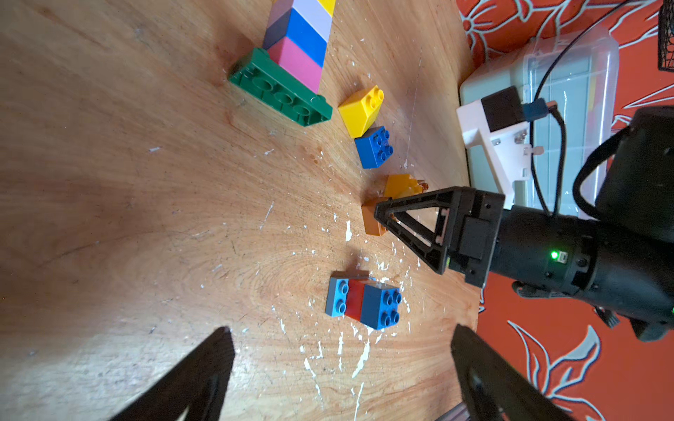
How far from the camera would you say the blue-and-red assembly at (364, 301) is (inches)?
About 8.0 inches
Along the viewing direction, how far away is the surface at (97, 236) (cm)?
About 10.9 centimeters
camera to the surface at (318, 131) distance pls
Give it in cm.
About 20.8 centimeters
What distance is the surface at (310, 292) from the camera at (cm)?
About 20.5 centimeters
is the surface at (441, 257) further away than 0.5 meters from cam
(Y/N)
N
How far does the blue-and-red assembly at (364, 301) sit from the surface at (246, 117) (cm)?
About 16.5 centimeters
